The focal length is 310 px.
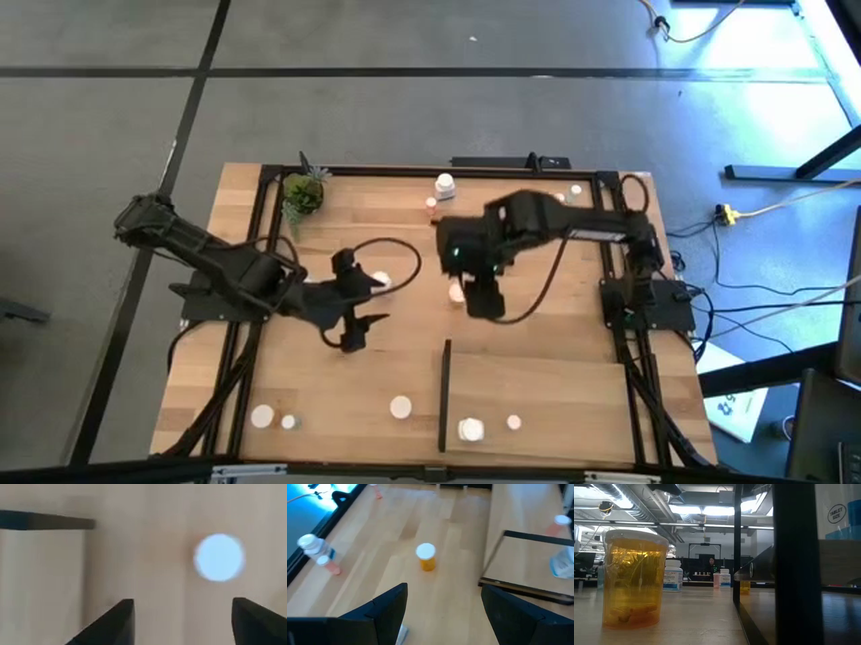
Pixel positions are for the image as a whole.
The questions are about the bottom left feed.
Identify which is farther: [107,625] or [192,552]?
[192,552]

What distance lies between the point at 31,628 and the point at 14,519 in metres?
0.18

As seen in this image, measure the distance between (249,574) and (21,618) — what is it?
0.845ft

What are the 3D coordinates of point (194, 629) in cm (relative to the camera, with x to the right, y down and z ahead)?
(6.1, 7.7, 36.1)

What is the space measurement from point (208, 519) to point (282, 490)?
0.09 m

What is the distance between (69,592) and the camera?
0.32 meters

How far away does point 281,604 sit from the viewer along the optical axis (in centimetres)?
34.8

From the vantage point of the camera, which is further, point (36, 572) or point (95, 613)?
point (95, 613)

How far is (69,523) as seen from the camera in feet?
0.87

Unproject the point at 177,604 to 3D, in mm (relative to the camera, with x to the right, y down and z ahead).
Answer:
(40, 47, 360)

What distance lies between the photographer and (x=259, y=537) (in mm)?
343

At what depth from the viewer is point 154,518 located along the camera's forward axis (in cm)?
35.1

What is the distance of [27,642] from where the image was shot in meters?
0.33

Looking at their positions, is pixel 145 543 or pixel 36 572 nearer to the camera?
pixel 36 572

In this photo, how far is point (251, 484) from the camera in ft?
1.11

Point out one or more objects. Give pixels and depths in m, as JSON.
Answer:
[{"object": "white-capped bottle", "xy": [218, 557], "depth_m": 0.284}]

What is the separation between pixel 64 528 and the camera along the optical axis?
0.25 meters

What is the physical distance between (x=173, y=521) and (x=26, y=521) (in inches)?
7.76
